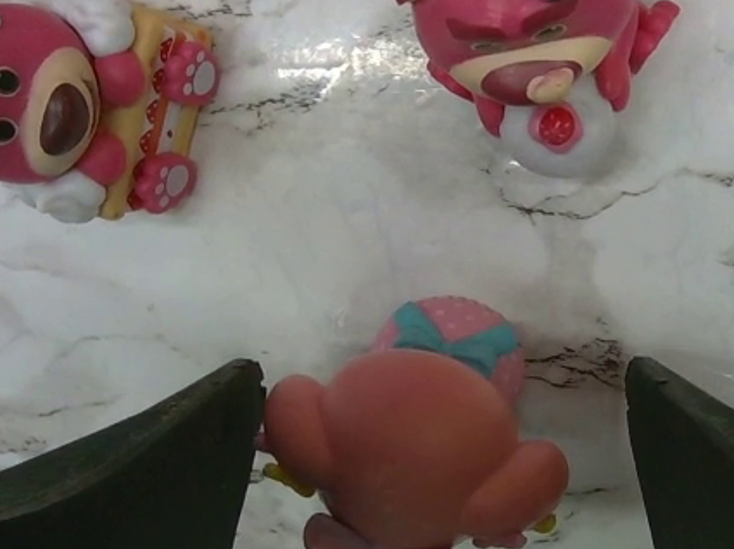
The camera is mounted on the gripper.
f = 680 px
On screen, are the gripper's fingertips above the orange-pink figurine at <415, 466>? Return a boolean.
True

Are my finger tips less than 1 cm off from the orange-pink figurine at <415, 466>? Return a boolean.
False

